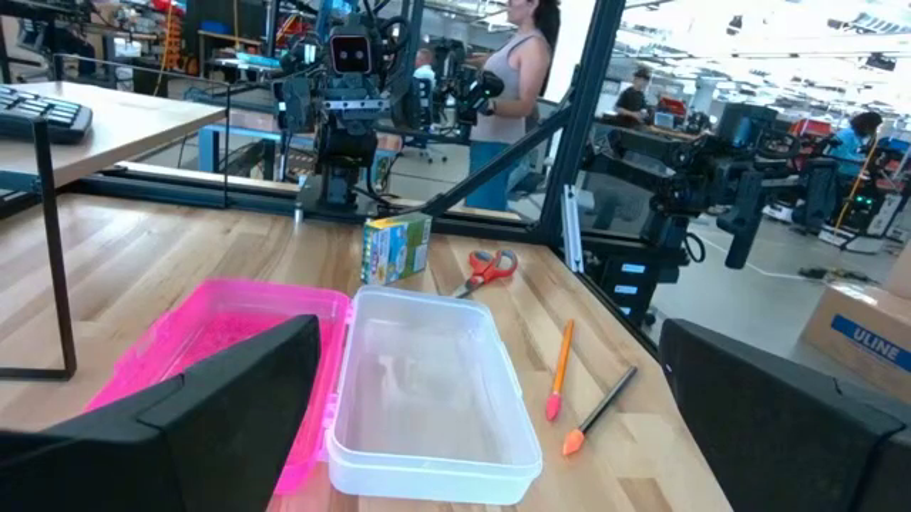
**How far are the tips of the gripper jaws from the yellow-green crayon box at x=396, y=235, in cm? No need to be exact.**
44

